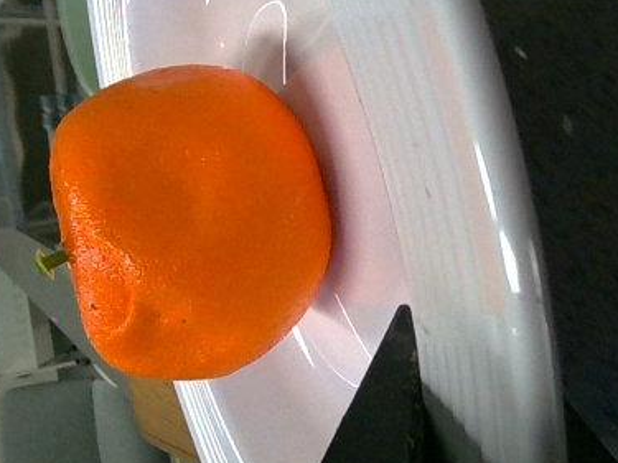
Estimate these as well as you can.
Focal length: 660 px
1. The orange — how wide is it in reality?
About 5.5 centimetres
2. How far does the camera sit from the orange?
About 12.8 centimetres
